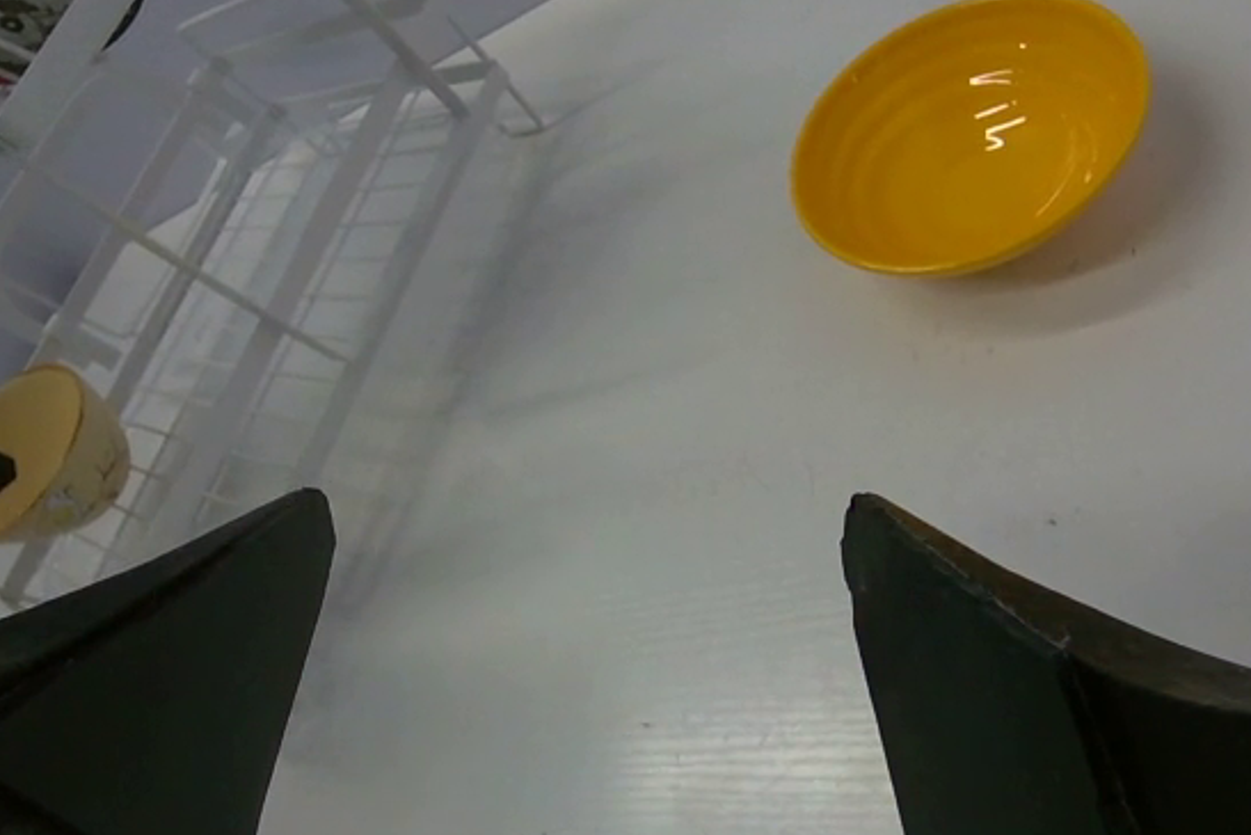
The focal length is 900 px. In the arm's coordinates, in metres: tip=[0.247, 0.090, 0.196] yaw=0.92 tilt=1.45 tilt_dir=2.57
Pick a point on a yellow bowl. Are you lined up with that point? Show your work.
Yellow bowl: at (989, 120)
Where the gripper would land if lowered straight down: (941, 728)
Gap right in the picture: about 0.067 m
Gap up in the picture: about 0.226 m
Picture right, in the arm's axes = (cos(yaw), sin(yaw)) = (cos(0.92), sin(0.92)) = (0.606, 0.796)
Picture up, in the arm's axes = (-sin(yaw), cos(yaw)) = (-0.796, 0.606)
Move = gap right * picture right + gap up * picture up = 0.067 * (0.606, 0.796) + 0.226 * (-0.796, 0.606) = (-0.139, 0.190) m
Goal = tip + move = (0.247, 0.090) + (-0.139, 0.190) = (0.108, 0.280) m
Length of the move = sqrt((-0.139)^2 + 0.190^2) = 0.235 m
Lined up (within 0.02 m)? 0.235 >= 0.02, so no
